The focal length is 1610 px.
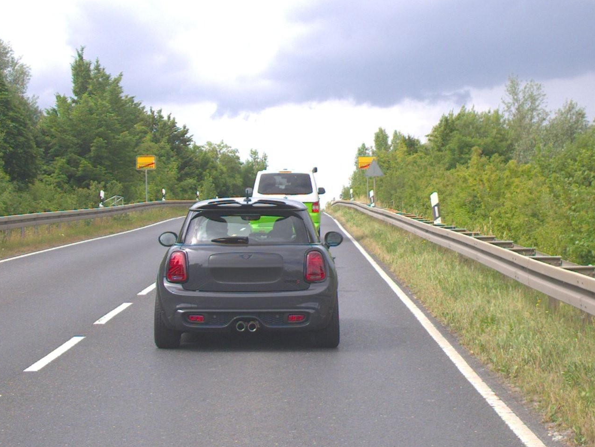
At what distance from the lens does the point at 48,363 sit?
1386 cm

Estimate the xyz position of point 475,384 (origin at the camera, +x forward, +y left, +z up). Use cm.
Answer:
(1263, -139, -125)

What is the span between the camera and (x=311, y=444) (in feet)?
31.5

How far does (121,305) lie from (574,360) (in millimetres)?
8825

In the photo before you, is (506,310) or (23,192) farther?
(23,192)

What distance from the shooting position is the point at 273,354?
48.5 ft

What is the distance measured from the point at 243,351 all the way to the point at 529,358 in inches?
116

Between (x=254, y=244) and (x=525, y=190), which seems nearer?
(x=254, y=244)

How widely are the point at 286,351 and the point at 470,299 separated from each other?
487 cm

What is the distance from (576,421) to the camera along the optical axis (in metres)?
10.3

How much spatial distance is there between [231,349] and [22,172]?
140 ft

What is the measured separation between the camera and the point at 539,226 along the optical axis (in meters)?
33.9

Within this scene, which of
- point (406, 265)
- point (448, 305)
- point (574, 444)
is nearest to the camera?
point (574, 444)

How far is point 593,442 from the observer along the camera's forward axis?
9.57m

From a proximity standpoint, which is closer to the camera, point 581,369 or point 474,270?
point 581,369

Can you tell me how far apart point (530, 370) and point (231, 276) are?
9.88 feet

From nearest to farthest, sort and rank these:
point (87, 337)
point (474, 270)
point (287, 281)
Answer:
point (287, 281) < point (87, 337) < point (474, 270)

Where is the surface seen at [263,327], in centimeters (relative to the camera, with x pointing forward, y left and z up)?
(1490, 32, -96)

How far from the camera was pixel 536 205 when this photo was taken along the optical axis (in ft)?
114

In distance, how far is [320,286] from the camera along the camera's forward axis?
14.1 meters

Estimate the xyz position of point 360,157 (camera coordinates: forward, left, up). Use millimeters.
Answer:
(79188, -3109, 3237)

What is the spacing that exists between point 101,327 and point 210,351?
9.30 feet

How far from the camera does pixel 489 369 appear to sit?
541 inches
